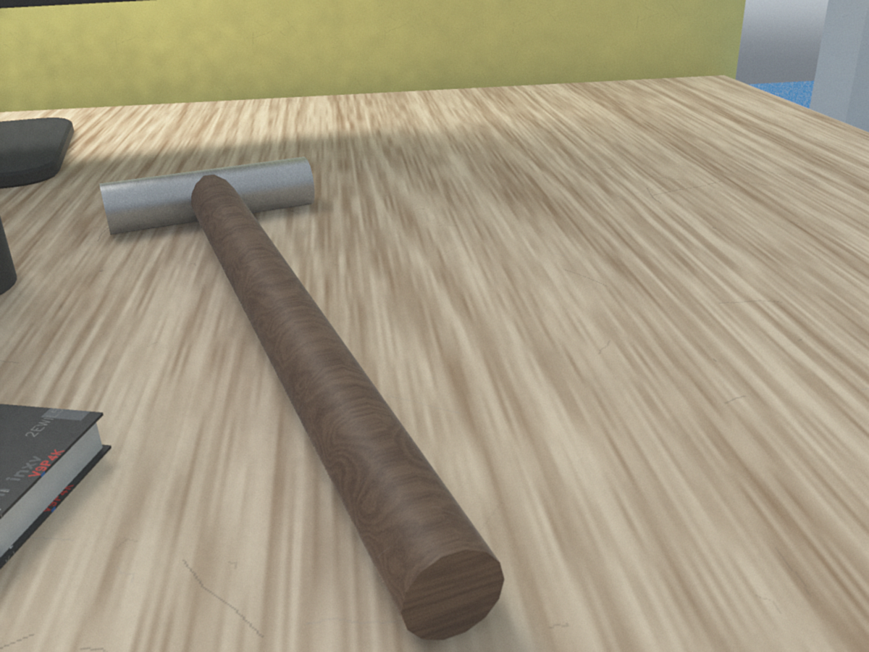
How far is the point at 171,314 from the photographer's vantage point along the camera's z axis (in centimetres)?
34.5

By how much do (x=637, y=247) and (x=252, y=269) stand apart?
0.614 ft

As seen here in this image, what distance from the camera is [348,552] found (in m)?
0.213

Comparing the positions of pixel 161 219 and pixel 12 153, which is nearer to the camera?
pixel 161 219

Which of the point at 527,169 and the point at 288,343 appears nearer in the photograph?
the point at 288,343

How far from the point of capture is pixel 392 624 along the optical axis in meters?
0.191

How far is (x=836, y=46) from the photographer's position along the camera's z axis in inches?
88.29

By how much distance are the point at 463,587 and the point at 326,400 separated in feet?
0.248

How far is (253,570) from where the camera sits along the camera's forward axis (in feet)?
0.684

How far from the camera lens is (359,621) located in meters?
0.193

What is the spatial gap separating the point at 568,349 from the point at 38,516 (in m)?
0.185

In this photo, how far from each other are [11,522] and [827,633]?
204 millimetres

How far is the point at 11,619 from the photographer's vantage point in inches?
7.72

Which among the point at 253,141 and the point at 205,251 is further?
the point at 253,141

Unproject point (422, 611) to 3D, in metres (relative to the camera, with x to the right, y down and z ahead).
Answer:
(-0.003, 0.062, 0.179)

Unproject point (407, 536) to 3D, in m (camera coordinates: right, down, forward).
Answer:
(-0.006, 0.047, 0.183)

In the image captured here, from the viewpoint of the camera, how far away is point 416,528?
0.184m

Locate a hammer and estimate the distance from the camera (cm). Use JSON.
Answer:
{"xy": [329, 393], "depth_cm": 23.8}
